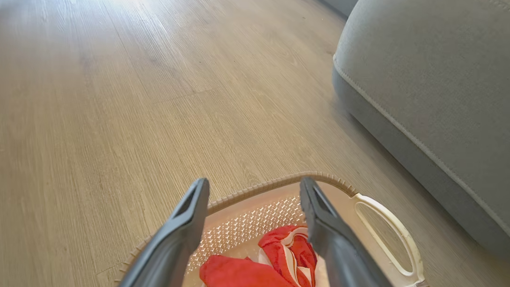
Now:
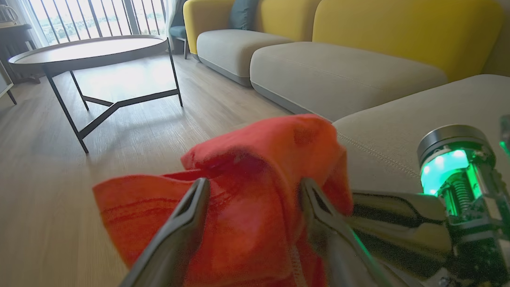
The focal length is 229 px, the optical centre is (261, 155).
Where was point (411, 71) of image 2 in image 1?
out of view
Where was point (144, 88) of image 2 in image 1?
out of view
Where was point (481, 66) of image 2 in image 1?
out of view
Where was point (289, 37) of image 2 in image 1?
out of view
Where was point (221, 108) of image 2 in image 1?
out of view
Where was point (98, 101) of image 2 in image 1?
out of view
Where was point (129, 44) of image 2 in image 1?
out of view
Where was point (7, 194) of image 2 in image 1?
out of view
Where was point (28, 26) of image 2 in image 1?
out of view
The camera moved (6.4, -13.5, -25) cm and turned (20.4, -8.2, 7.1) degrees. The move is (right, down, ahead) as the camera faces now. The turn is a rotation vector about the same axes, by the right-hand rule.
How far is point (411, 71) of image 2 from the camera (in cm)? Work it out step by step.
Match in image 1: out of view, so can't triangulate
Estimated depth ≈ 100.5 cm
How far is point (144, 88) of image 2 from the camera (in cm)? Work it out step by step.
Match in image 1: out of view, so can't triangulate
Estimated depth ≈ 199.2 cm
